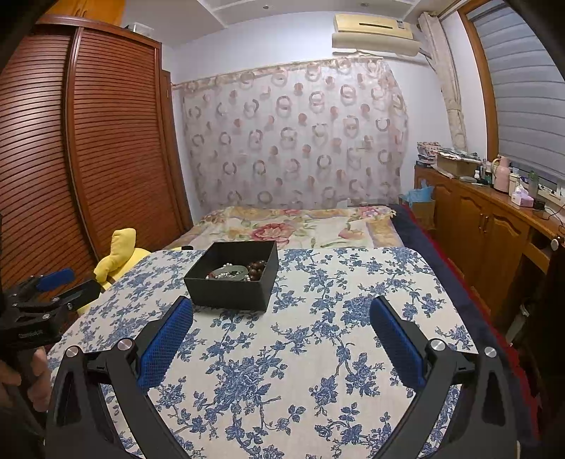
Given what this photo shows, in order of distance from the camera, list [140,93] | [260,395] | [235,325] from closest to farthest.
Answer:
[260,395], [235,325], [140,93]

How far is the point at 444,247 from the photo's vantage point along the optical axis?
1413mm

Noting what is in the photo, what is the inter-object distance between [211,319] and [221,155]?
2.141 metres

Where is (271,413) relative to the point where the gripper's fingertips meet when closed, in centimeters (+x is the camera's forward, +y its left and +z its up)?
(3.7, 1.1, -14.0)

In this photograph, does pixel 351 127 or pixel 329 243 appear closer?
pixel 329 243

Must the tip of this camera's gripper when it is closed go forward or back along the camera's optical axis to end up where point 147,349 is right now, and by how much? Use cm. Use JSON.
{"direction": "back", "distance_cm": 6.6}

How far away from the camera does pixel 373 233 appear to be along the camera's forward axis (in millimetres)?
1115

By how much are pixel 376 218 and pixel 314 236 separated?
43.4 cm

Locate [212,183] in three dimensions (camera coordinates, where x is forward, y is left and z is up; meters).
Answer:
(2.274, 0.766, 0.605)

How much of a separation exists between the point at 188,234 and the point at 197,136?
1.353 meters

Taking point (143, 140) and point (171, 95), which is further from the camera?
point (171, 95)

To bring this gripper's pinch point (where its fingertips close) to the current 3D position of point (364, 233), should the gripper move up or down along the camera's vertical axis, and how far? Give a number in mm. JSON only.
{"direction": "up", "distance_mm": 65}

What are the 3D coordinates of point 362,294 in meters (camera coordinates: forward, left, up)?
(0.320, -0.127, -0.089)

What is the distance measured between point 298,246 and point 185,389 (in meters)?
0.938

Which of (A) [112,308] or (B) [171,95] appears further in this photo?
(B) [171,95]

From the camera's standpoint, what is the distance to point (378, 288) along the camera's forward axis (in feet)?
1.076

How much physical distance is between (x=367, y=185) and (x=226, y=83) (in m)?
1.798

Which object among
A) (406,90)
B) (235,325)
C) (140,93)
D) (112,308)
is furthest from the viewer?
(406,90)

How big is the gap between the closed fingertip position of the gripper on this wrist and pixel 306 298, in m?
0.213

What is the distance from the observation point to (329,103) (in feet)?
5.805

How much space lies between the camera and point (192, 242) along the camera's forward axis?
3.777 feet

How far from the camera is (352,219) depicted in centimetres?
131.5

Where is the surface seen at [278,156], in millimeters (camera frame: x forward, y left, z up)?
(2067, 28, 812)

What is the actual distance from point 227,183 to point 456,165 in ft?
7.172

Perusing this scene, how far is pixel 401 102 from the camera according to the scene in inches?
62.84

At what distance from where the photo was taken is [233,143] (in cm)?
205.1

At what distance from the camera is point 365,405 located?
159mm
